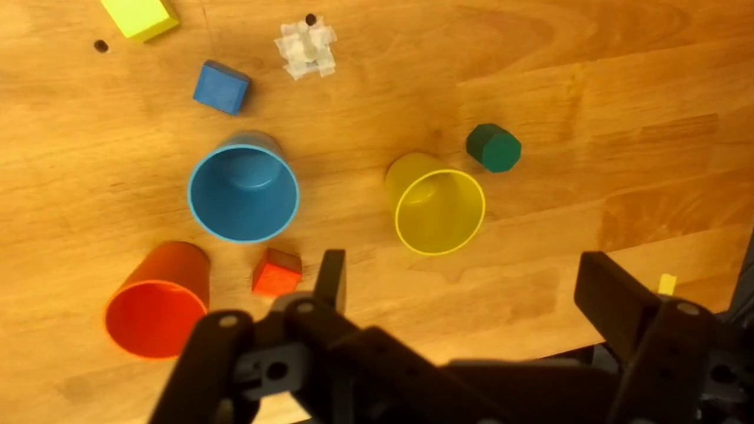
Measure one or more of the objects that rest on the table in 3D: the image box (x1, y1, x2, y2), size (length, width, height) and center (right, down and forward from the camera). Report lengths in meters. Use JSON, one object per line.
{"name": "green block", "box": [466, 124, 521, 173], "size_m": [0.037, 0.036, 0.040], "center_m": [0.108, -0.063, 0.412]}
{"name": "blue cup", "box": [188, 131, 300, 243], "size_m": [0.081, 0.075, 0.085], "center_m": [-0.108, -0.029, 0.353]}
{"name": "yellow cup", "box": [385, 153, 485, 256], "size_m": [0.079, 0.077, 0.085], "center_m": [0.046, -0.016, 0.395]}

